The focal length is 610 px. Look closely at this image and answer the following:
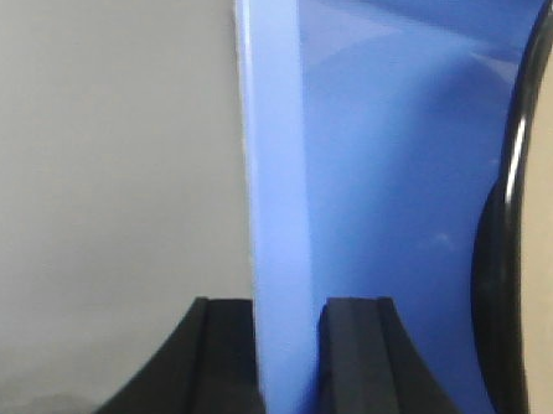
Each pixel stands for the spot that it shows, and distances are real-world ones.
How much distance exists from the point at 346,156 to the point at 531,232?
0.059 metres

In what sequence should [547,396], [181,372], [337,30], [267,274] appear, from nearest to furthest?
1. [181,372]
2. [267,274]
3. [547,396]
4. [337,30]

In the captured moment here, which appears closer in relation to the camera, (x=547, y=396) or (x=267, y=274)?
(x=267, y=274)

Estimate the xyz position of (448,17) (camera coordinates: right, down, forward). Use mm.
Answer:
(55, -60, 192)

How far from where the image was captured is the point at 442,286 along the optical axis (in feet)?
0.647

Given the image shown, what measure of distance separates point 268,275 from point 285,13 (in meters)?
0.050

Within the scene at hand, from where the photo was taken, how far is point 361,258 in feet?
0.606

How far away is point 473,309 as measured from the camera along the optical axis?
0.625ft

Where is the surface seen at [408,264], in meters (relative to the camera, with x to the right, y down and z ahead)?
(0.041, 0.018, 0.191)

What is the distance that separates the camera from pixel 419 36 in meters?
0.191

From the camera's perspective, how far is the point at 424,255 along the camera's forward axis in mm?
194

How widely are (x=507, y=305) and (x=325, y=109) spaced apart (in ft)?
0.291

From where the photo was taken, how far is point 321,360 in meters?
0.098

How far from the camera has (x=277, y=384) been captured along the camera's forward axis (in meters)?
0.096

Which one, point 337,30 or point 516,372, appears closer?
point 516,372

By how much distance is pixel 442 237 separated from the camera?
19.7cm

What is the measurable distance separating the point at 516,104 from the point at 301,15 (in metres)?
0.083

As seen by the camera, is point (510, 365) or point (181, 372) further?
point (510, 365)

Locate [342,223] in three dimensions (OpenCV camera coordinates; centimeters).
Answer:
(2.0, 0.5, 18.2)

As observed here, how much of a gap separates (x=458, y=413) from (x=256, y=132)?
0.058 meters

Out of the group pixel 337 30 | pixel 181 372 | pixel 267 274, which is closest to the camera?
pixel 181 372

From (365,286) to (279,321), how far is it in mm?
90

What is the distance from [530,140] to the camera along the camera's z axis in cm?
11.5
